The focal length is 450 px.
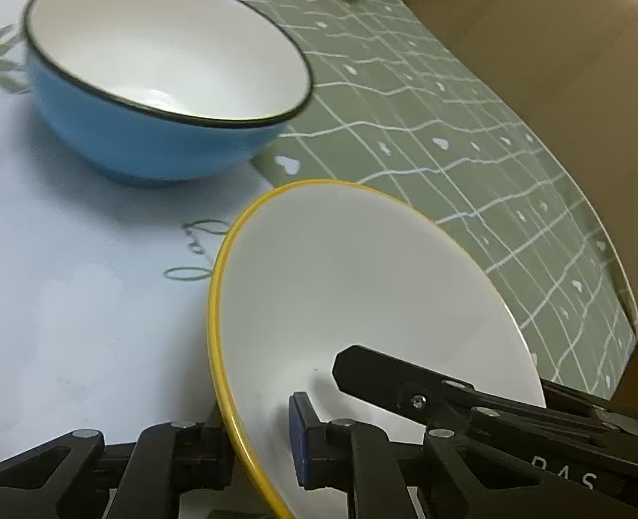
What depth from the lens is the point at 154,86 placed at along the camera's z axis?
0.760ft

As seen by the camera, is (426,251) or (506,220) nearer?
(426,251)

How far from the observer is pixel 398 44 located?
0.541m

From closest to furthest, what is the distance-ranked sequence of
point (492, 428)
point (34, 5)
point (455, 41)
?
point (492, 428), point (34, 5), point (455, 41)

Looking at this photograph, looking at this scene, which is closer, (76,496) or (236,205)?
(76,496)

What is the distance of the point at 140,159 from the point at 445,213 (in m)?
0.231

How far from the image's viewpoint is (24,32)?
5.08 inches

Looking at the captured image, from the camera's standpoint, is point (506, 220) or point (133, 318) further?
point (506, 220)

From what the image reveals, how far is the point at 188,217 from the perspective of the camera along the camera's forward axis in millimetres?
201

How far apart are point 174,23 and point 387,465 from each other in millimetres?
235

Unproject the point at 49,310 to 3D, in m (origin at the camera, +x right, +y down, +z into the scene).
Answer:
(-0.098, 0.017, 0.141)

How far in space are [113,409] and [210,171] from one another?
4.08 inches

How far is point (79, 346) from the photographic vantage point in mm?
141

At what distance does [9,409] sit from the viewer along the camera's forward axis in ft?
0.375

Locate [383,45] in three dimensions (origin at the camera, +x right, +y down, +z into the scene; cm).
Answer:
(8.4, -26.0, 49.8)

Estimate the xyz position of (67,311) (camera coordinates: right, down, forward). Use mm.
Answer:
(-92, 18, 145)

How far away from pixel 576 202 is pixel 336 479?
1.992 ft

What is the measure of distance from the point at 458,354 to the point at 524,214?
0.943 ft

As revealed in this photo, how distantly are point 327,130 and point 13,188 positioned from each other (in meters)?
0.209

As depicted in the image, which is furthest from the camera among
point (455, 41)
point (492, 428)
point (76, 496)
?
point (455, 41)

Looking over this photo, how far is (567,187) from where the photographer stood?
1.872ft

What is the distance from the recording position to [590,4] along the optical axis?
0.498 m

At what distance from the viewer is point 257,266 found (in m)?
0.151
